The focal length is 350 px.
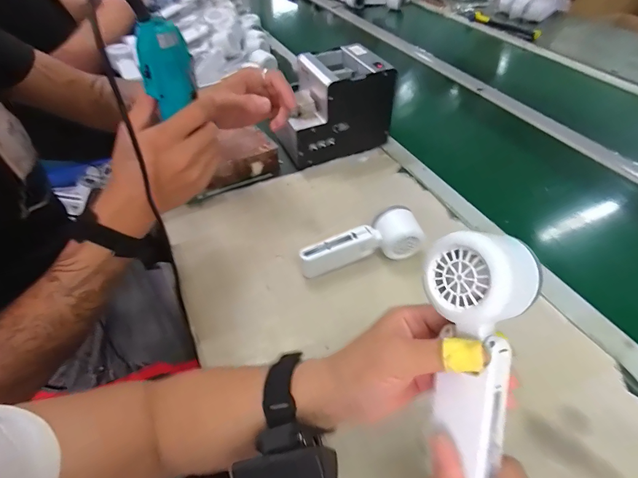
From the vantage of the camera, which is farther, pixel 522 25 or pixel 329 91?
pixel 522 25

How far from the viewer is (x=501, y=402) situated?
0.725ft

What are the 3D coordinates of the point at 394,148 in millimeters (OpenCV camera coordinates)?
(139, -167, 649)

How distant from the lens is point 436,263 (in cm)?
23.4

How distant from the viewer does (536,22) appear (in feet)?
3.737

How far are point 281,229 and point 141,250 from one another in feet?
1.030

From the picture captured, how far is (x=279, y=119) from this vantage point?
0.471 meters

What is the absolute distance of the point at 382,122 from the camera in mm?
615

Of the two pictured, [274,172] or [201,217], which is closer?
[201,217]

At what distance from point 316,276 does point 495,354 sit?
278 mm

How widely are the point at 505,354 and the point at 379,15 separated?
4.408 feet

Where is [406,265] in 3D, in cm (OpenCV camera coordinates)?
(11.7, 3.6, 47.2)

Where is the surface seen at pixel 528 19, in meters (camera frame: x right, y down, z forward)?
(0.671, -0.705, 1.132)

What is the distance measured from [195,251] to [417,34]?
1289mm

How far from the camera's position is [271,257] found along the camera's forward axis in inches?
19.28

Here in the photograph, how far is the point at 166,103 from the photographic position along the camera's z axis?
36.0 centimetres

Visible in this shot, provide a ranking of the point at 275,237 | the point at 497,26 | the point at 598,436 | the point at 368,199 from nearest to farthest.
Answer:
the point at 598,436, the point at 275,237, the point at 368,199, the point at 497,26

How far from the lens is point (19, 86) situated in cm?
48.8

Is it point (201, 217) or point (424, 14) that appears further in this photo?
point (424, 14)

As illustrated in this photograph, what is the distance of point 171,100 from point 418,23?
50.05 inches

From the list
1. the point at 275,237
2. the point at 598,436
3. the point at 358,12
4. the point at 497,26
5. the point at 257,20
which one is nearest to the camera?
the point at 598,436

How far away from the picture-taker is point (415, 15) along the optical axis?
1.290m

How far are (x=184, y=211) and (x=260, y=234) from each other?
0.131m
